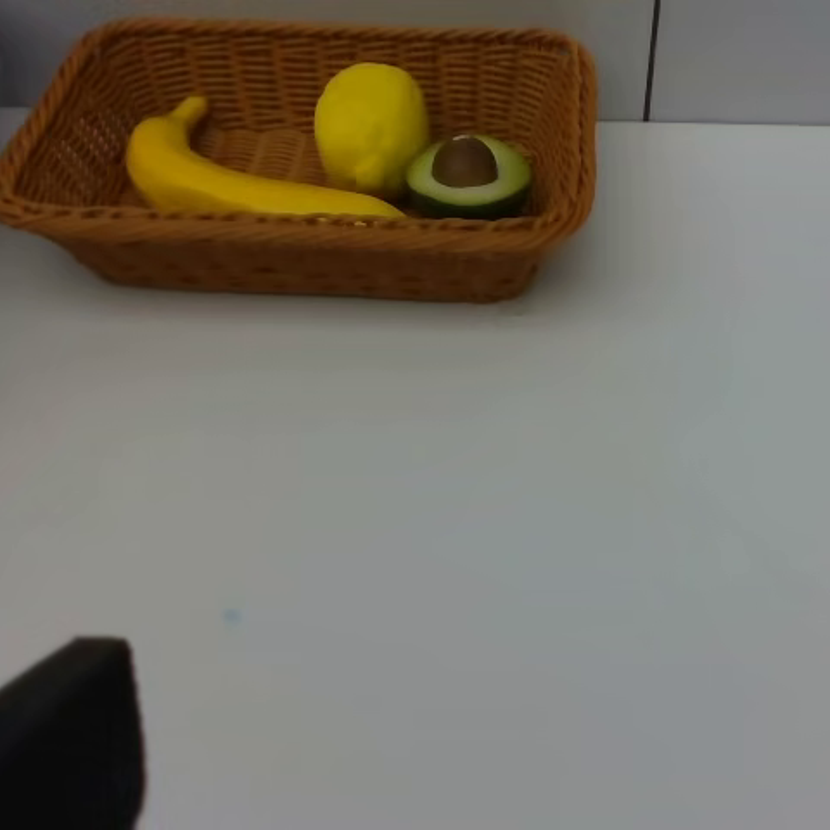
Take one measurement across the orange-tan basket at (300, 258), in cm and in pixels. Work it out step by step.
True size ~ 29.8 cm
Opposite edges: (3, 152), (596, 169)
Apparent size = sqrt((596 - 3)**2 + (169 - 152)**2) = 593 px
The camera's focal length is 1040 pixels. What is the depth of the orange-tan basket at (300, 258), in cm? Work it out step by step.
Depth = focal length * true size / apparent size = 1040 * 29.8 / 593 = 52.3 cm
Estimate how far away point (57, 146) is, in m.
0.554
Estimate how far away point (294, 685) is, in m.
0.398
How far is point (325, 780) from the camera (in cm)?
37.3
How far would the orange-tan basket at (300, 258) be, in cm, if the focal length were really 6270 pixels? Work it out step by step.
Depth = focal length * true size / apparent size = 6270 * 29.8 / 593 = 315.1 cm
